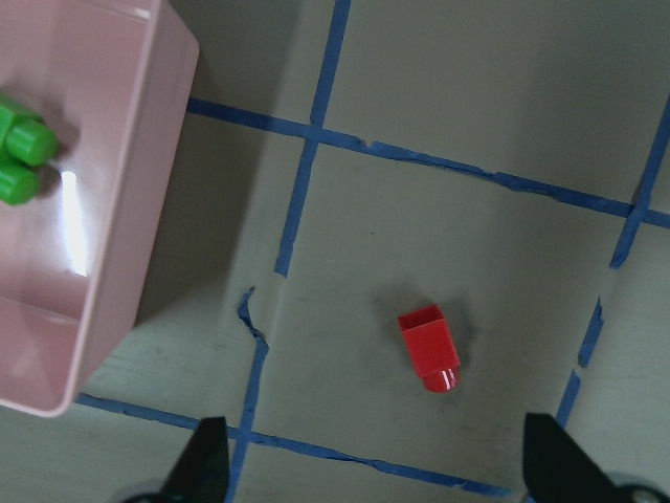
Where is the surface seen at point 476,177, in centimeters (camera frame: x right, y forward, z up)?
(9.8, 34.2, 5.2)

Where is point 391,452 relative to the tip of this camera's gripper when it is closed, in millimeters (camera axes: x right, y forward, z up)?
(31, 225, -101)

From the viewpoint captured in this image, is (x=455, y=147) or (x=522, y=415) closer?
(x=455, y=147)

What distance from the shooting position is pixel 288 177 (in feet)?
1.127

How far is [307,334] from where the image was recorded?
14.44 inches

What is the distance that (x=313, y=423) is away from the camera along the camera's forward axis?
382 mm

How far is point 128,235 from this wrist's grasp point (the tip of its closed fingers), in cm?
19.4

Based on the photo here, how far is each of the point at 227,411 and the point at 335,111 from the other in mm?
241

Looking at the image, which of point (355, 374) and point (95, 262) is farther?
point (355, 374)

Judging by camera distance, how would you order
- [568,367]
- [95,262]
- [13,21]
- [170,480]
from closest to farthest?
1. [170,480]
2. [95,262]
3. [13,21]
4. [568,367]

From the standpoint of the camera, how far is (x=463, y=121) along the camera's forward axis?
334 mm

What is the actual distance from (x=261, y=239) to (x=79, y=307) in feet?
0.479

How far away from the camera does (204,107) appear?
1.097ft

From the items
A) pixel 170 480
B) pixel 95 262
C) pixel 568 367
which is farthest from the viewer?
pixel 568 367

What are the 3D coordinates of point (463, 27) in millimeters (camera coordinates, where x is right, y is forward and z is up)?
(83, 322, 148)

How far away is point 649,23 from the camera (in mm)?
320

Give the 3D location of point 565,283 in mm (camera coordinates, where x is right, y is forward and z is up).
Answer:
(167, 356, -23)

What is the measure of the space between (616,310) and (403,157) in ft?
0.640

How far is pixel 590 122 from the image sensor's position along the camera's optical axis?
1.093 feet

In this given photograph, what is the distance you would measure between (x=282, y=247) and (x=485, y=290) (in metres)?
0.152

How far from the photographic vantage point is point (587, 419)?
37.8 cm

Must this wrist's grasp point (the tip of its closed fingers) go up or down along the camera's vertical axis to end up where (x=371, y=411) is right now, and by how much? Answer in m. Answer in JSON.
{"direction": "down", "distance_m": 0.067}

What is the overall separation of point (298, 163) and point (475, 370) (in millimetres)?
204

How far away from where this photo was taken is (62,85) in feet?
1.078

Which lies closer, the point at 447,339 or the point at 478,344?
the point at 447,339

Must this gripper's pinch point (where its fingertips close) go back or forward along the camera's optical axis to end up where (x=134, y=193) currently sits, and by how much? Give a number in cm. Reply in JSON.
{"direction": "forward", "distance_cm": 11.1}

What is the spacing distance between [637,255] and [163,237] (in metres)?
0.343
